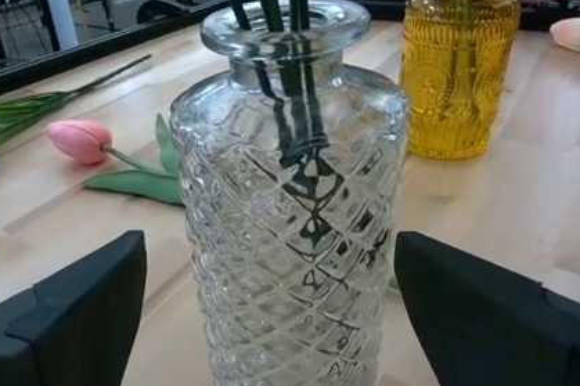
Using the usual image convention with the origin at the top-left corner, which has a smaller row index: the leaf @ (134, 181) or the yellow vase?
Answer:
the yellow vase
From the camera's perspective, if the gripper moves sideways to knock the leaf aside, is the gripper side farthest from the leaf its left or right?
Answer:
right
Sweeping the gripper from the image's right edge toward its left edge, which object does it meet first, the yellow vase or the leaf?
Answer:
the yellow vase
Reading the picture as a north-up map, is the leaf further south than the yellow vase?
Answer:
yes
